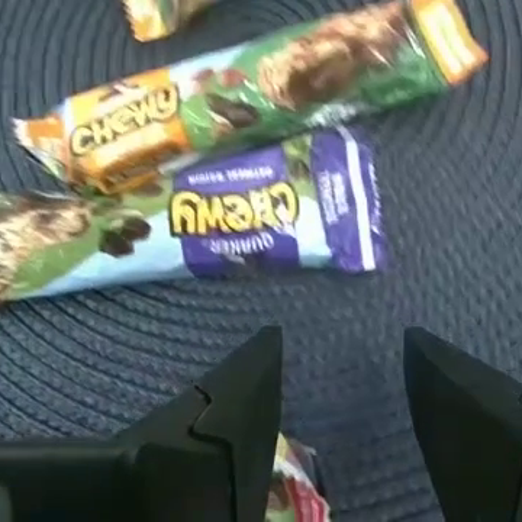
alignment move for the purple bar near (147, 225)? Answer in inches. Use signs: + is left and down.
(2.0, -0.8)
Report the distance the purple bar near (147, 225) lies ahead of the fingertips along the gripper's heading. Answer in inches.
1.1
